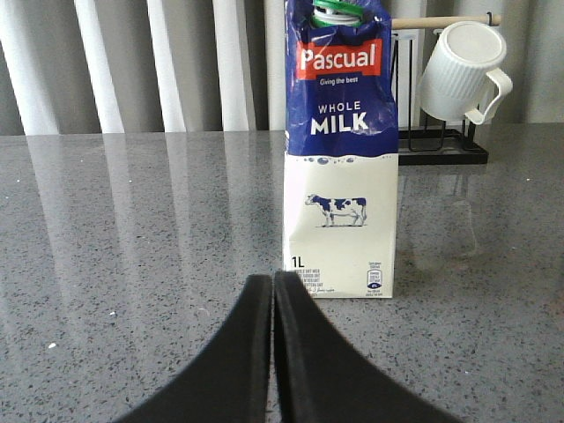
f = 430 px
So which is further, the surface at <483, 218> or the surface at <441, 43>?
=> surface at <441, 43>
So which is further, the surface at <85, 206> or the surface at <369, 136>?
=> surface at <85, 206>
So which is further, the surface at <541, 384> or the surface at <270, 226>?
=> surface at <270, 226>
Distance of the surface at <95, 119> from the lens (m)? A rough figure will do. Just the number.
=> 0.82
